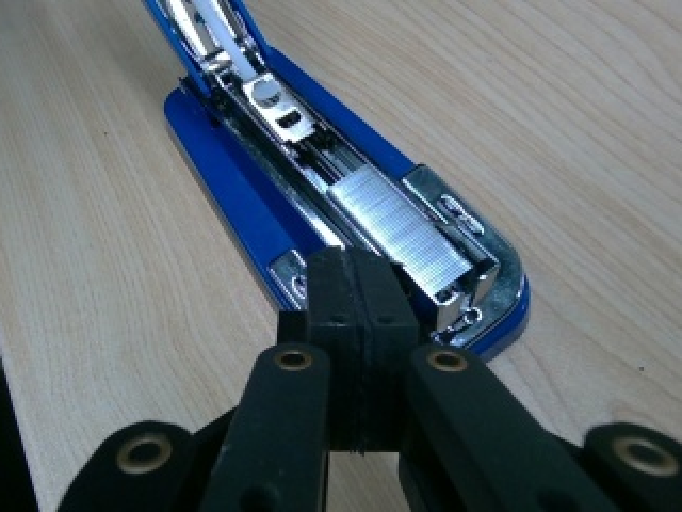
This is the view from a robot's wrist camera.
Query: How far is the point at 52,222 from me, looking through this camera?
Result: Around 15.2 centimeters.
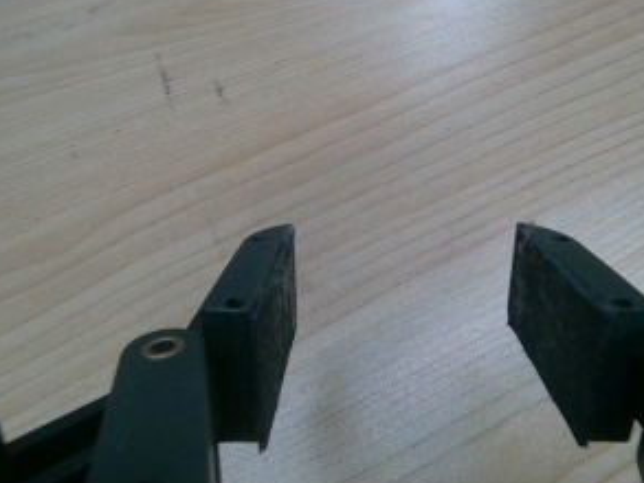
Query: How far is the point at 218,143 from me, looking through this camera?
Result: Around 19.0 centimeters.
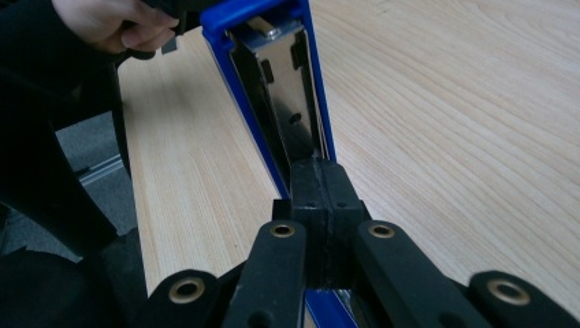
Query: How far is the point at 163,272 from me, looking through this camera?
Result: Around 18.1 centimeters.
